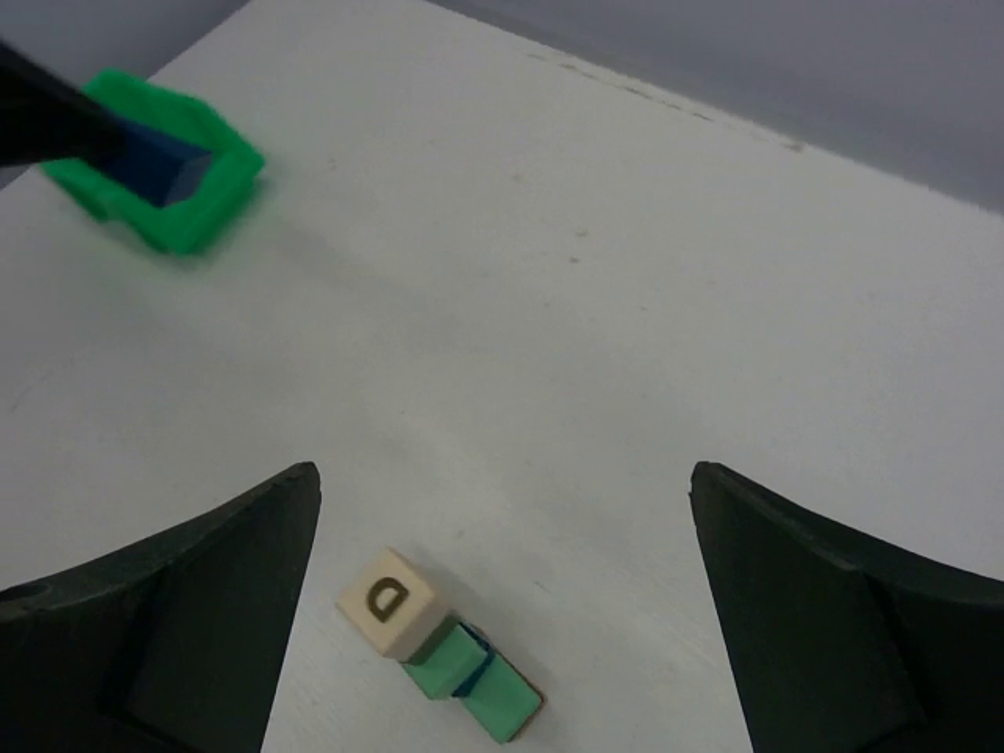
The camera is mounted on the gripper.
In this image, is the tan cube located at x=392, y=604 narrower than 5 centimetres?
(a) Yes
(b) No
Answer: (a)
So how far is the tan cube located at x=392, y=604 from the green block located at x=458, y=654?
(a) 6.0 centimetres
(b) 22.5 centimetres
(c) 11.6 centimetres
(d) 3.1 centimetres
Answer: (a)
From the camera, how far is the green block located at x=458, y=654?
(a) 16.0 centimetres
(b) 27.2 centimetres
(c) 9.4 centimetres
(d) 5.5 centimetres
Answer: (b)
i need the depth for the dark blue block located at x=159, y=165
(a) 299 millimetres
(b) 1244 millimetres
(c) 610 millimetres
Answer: (a)
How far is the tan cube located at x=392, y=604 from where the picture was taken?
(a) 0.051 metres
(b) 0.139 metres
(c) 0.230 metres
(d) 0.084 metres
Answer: (c)
